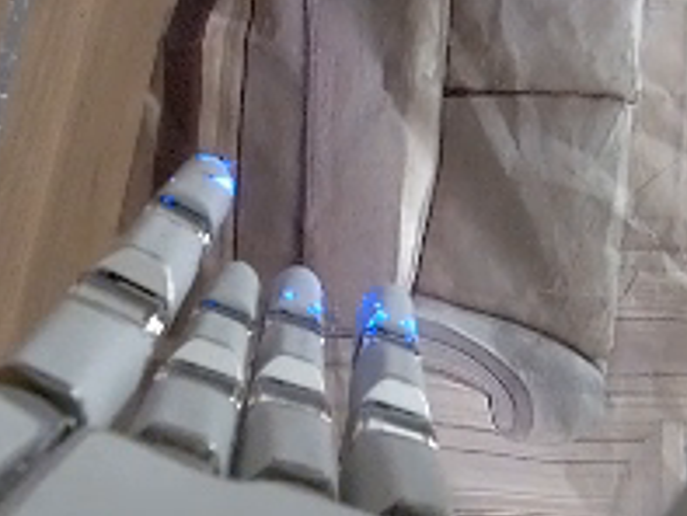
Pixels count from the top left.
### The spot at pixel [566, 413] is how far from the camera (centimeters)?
Close to 59.5 centimeters.

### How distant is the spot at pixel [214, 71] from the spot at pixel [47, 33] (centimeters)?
About 22.4 centimeters.

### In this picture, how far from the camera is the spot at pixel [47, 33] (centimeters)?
Maybe 38.0 centimeters.

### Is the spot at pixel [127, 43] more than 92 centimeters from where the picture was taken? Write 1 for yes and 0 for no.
0

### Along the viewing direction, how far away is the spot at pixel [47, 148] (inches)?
Estimated at 16.1 inches.

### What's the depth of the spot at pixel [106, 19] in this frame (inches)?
Maybe 18.6 inches.

